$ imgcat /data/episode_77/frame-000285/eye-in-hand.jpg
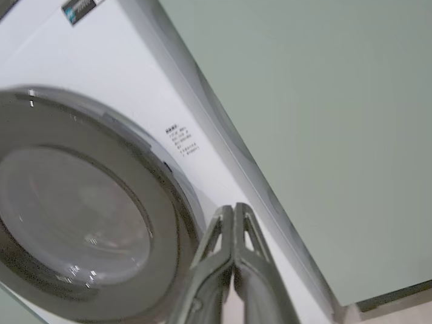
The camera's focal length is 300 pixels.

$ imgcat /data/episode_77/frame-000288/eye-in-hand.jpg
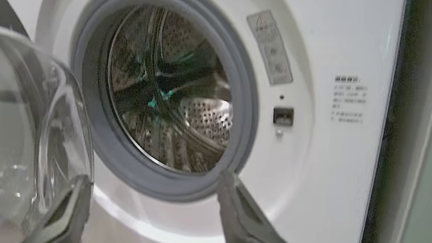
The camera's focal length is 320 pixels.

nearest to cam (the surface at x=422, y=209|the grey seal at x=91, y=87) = the surface at x=422, y=209
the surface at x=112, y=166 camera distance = 22 inches
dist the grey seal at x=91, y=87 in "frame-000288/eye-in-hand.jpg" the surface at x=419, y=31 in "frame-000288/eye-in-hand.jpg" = 18 inches
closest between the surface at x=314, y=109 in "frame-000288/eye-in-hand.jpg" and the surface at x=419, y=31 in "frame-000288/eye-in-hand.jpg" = the surface at x=419, y=31 in "frame-000288/eye-in-hand.jpg"
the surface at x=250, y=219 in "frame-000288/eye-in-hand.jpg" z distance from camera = 3 inches
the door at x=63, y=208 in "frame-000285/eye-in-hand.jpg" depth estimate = 22 inches
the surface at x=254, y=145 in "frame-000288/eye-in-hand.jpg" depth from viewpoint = 17 inches
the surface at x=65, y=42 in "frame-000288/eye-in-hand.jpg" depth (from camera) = 19 inches
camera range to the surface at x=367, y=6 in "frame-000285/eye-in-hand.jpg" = 13 inches
